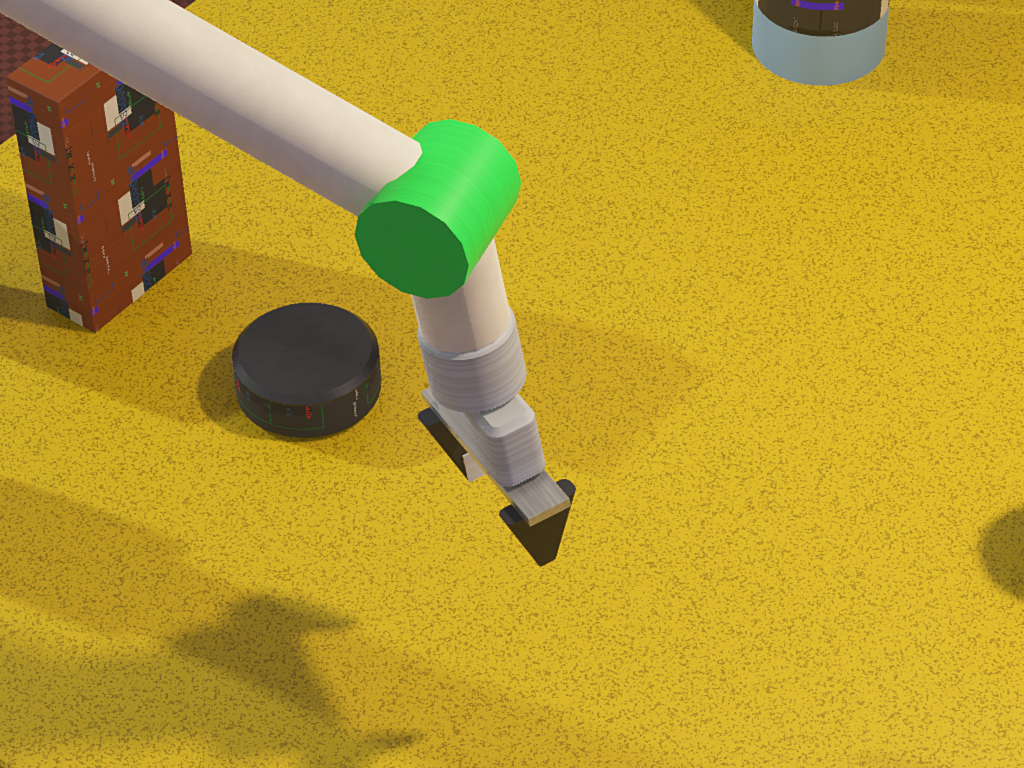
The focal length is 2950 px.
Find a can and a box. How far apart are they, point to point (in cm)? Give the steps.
Can: at (307, 370), depth ~ 168.8 cm
Box: at (97, 185), depth ~ 170.3 cm
Offset in the image plane ~ 16.2 cm
Depth offset = 170.3 - 168.8 = 1.5 cm
Total distance = sqrt(offset in the image plane**2 + depth offset**2) = sqrt(16.2**2 + 1.5**2) = 16.3 cm
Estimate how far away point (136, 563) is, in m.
1.63
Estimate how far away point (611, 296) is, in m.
1.78
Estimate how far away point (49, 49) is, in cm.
167.4
